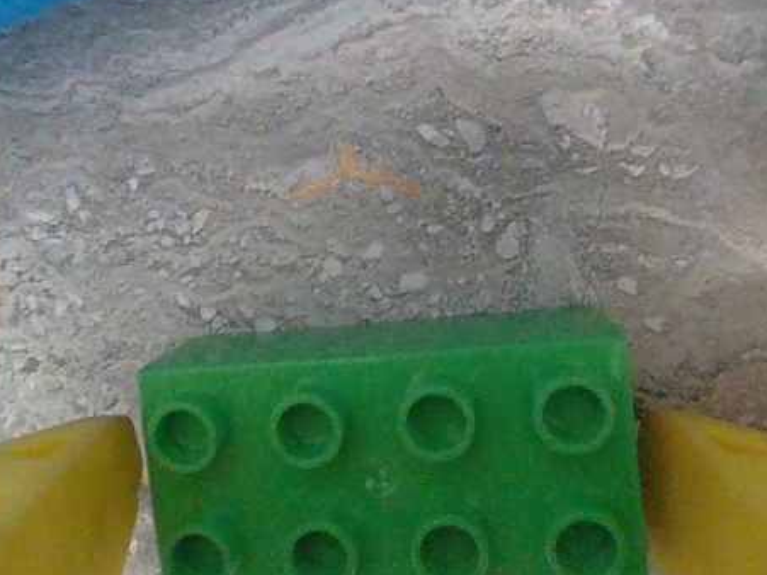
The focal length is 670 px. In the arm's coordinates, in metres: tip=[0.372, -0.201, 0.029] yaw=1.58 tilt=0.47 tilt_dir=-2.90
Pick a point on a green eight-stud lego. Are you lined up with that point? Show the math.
Green eight-stud lego: pixel (392, 472)
Where the gripper would land: (383, 451)
Gap right in the image ≈ 0.002 m
Gap up in the image ≈ 0.001 m
Image right, in the arm's axes = (cos(yaw), sin(yaw)) = (cos(1.58), sin(1.58)) = (-0.009, 1.000)
Image up, in the arm's axes = (-sin(yaw), cos(yaw)) = (-1.000, -0.009)
Move = gap right × image right + gap up × image up = 0.002 × (-0.009, 1.000) + 0.001 × (-1.000, -0.009) = (-0.001, 0.002) m
Target = tip + move = (0.372, -0.201) + (-0.001, 0.002) = (0.371, -0.199) m
Distance to move = √((-0.001)² + 0.002²) = 0.002 m
Lined up (within 0.02 m)? 0.002 < 0.02, so yes
